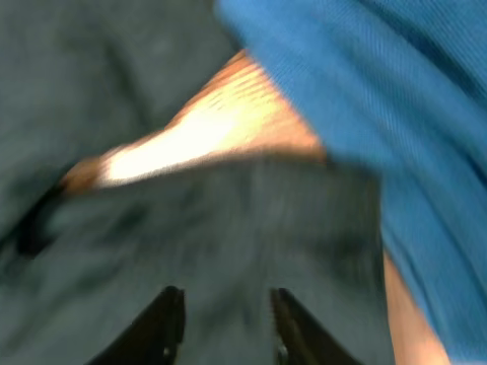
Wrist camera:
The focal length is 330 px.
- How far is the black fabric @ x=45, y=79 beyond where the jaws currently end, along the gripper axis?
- 0.114 meters.
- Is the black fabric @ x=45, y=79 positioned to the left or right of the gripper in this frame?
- Left.
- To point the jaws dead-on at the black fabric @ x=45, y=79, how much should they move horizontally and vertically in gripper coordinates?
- Left 0.100 meters, up 0.048 meters.
